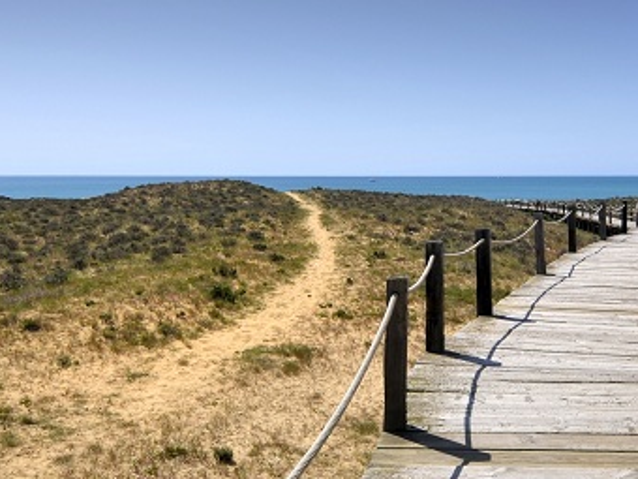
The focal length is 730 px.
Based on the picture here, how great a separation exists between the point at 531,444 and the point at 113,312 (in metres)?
12.5

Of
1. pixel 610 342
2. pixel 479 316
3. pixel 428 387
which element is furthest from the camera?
pixel 479 316

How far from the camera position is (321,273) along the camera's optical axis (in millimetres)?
20954

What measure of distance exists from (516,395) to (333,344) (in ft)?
27.5

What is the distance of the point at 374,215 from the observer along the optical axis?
118 ft

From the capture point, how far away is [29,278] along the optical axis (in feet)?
64.8

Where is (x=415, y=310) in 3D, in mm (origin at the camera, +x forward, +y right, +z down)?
(16152, 2194, 1603)

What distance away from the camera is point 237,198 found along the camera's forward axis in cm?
4462

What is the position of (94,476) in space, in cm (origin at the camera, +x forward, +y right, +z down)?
(827, -236, 254)

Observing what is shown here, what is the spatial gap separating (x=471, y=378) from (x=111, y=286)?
44.9 feet

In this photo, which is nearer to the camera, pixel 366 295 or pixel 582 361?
pixel 582 361

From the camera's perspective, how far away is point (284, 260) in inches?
903

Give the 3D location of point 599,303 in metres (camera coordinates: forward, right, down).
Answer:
(9.75, 3.94, 0.90)

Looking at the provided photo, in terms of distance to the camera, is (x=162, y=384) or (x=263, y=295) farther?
(x=263, y=295)

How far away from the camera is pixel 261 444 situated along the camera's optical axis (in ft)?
30.2

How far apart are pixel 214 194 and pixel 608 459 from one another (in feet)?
140

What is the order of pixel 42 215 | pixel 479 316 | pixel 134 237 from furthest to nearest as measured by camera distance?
pixel 42 215 > pixel 134 237 > pixel 479 316

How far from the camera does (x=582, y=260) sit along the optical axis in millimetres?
15074

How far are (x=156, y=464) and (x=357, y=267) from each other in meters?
13.5

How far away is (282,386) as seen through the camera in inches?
457

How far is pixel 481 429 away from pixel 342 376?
23.7ft

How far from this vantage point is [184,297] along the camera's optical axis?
17.3 meters

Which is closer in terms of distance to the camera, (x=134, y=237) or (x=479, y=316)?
(x=479, y=316)
